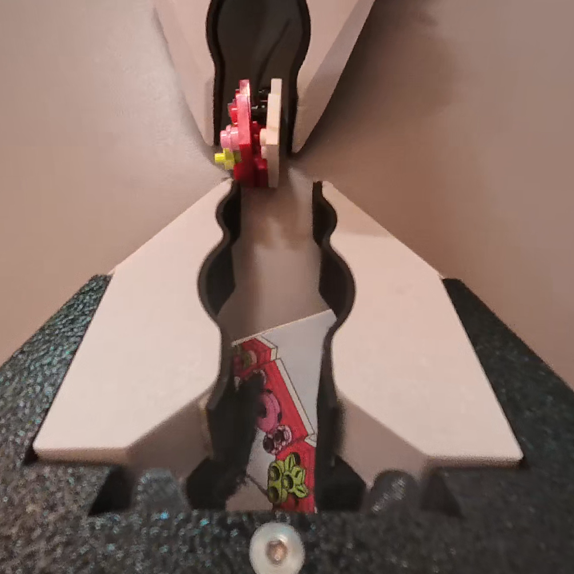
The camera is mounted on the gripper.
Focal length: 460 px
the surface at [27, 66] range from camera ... 0.161 m
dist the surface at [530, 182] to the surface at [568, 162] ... 0.016 m
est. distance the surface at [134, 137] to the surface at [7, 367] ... 0.105 m
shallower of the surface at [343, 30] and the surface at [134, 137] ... The surface at [343, 30]
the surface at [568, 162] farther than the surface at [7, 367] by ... 0.081 m
